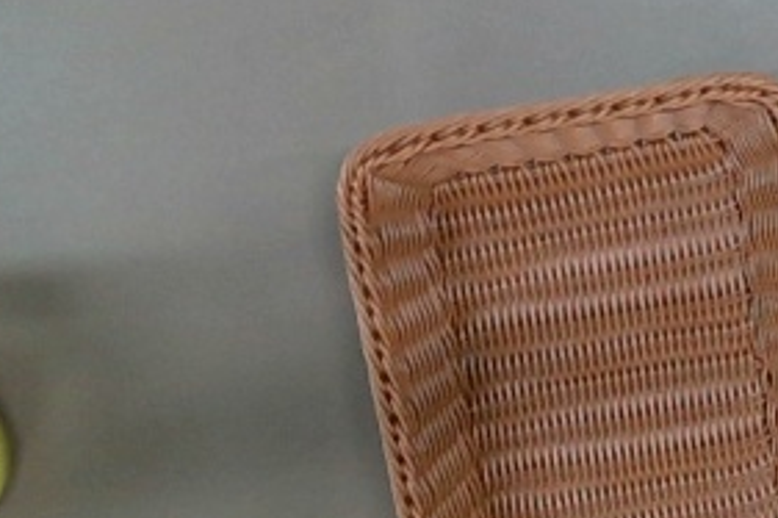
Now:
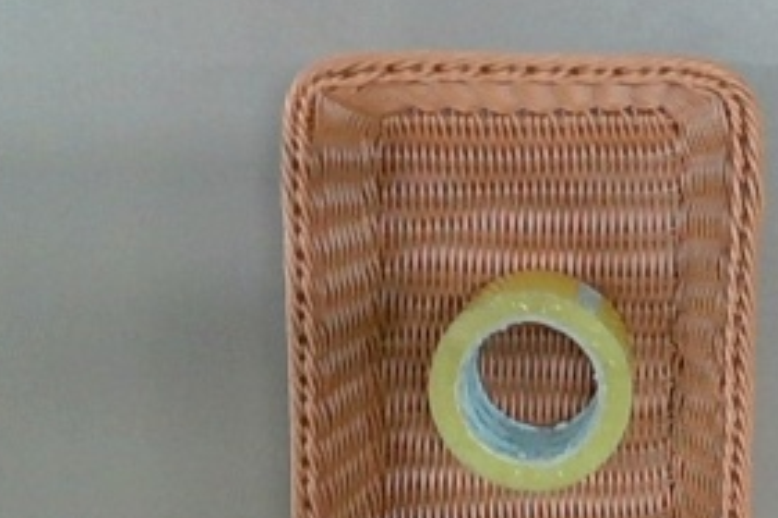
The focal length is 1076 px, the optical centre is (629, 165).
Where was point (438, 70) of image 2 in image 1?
[482, 130]
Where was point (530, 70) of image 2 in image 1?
[572, 114]
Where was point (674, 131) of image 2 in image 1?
[721, 149]
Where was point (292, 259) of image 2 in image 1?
[369, 341]
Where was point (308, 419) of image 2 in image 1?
[412, 498]
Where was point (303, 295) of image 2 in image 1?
[386, 375]
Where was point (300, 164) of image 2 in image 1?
[361, 246]
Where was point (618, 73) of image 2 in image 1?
[659, 101]
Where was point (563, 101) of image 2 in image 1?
[607, 138]
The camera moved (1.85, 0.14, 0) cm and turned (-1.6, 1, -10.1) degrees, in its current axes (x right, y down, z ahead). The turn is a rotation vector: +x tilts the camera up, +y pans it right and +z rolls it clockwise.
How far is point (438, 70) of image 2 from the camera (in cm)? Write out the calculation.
Match in image 1: (482, 130)
Lens distortion: small
Corrected for the turn = (482, 130) rotated by (1.6, -1, 10.1) degrees = (474, 73)
Disparity in x = 474 − 438 = 36 px
Pixels from centre = 474 − 629 = -155 px
Depth = (focal length × move right − pixels from centre × move ahead) / disparity = (1076 × 1.85 − (-155) × 0) / 36 = (1990.6 − 0) / 36 = 1990.6 / 36 = 55.3 cm
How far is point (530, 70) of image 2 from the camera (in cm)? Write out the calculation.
Match in image 1: (572, 114)
Lens distortion: small
Corrected for the turn = (572, 114) rotated by (1.6, -1, 10.1) degrees = (566, 73)
Disparity in x = 566 − 530 = 36 px
Pixels from centre = 566 − 629 = -63 px
Depth = (focal length × move right − pixels from centre × move ahead) / disparity = (1076 × 1.85 − (-63) × 0) / 36 = (1990.6 − 0) / 36 = 1990.6 / 36 = 55.3 cm
